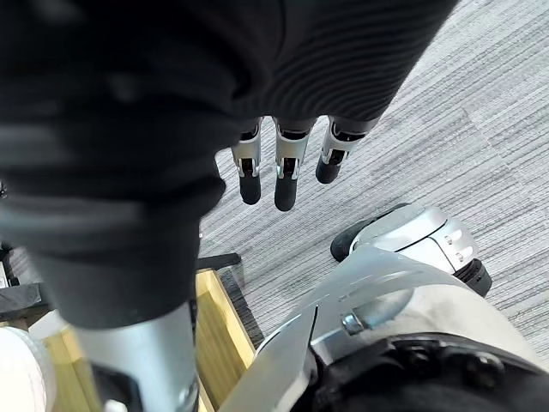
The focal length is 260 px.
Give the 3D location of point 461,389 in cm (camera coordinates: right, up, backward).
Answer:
(5.0, -4.4, -6.5)

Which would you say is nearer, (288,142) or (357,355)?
(357,355)

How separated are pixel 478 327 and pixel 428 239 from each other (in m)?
0.20

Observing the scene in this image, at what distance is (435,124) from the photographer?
1.553ft

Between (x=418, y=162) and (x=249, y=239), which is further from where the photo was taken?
(x=249, y=239)

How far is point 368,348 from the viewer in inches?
3.14

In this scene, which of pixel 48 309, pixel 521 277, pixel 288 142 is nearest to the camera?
pixel 288 142

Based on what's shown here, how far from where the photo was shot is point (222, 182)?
0.06 m

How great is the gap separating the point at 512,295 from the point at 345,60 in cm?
57.3

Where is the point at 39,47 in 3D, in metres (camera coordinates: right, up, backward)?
(-0.032, 0.024, -0.035)

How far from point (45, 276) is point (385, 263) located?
0.536 ft

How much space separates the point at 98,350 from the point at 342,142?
0.13 m

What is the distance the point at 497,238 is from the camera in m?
0.44

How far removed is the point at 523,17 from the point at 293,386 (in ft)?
2.32

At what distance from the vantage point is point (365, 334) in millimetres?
85

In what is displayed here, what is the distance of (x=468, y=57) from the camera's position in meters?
0.46

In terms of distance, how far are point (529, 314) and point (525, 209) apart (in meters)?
0.18

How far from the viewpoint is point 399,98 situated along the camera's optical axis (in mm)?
494

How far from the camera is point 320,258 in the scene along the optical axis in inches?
21.05

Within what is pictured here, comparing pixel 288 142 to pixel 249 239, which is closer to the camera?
pixel 288 142

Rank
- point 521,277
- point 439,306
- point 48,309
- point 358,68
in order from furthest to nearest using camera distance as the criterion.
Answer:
point 521,277 > point 48,309 > point 439,306 > point 358,68

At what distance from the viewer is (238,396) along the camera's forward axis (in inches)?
2.96

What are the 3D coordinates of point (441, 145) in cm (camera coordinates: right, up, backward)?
(32.0, 13.4, -46.9)
